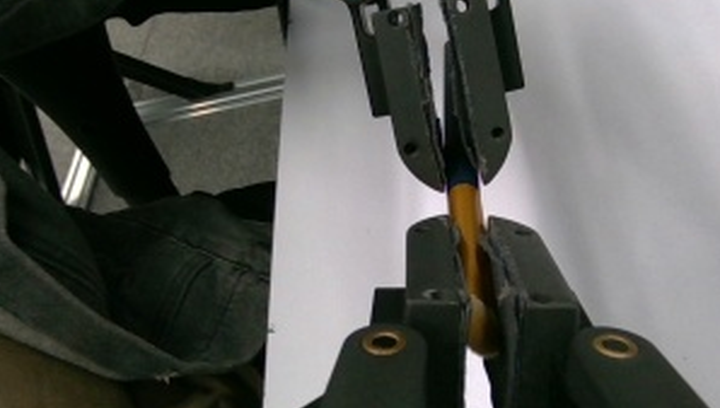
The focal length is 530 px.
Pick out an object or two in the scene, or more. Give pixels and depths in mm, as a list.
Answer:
- gold ferrule [465,208]: 105 mm

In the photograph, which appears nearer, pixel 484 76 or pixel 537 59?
pixel 484 76

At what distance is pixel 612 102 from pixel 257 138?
3.102 feet

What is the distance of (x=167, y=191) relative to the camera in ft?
1.89

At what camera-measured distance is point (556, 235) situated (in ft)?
0.67

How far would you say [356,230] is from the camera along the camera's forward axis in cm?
23.7

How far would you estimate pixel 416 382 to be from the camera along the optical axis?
0.205 ft

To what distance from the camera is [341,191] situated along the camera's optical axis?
25.1 centimetres

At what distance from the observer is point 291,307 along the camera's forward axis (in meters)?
0.22

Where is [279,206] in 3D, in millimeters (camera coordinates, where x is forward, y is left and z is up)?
(258, 38, -1)

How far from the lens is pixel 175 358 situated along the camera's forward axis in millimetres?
295

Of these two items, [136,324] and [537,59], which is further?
[136,324]

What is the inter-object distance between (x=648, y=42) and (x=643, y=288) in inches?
5.25

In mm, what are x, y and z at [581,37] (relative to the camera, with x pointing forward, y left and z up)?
(261, -114, 86)

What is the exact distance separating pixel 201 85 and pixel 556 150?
3.619 ft

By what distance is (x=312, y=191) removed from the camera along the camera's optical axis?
0.843 ft

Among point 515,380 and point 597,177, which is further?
point 597,177

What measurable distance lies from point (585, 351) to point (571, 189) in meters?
0.16
